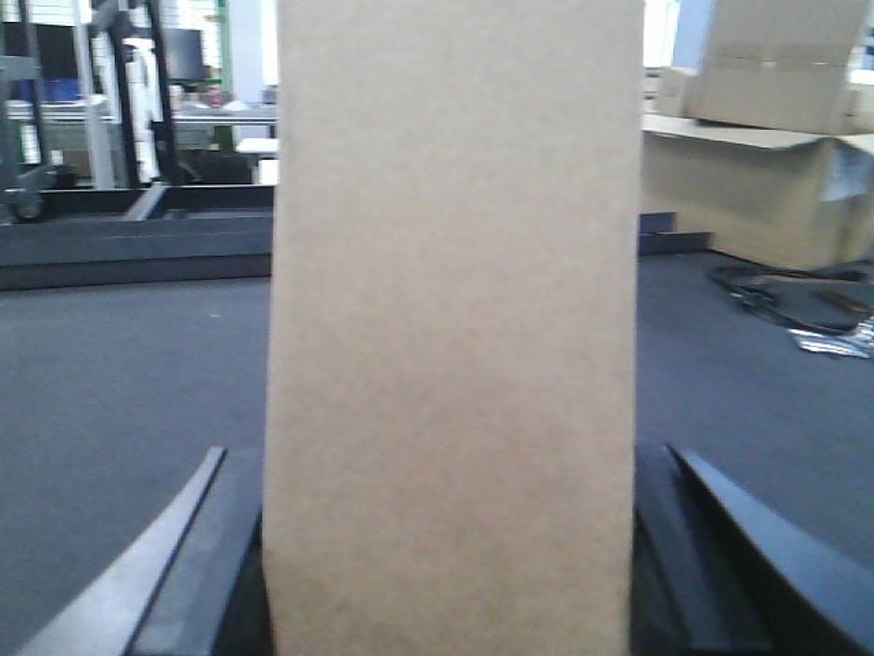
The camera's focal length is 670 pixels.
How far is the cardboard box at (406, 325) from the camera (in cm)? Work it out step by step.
Real size ≈ 4.7 cm
Edge pixels: (272, 323), (632, 331)
Apparent size = √((632 − 272)² + (331 − 323)²) = 360 px
Distance = focal length × real size ÷ apparent size = 670 × 4.7 ÷ 360 = 8.7 cm
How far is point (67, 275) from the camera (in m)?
1.010
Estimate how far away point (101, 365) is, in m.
0.792
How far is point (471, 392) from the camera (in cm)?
8.7
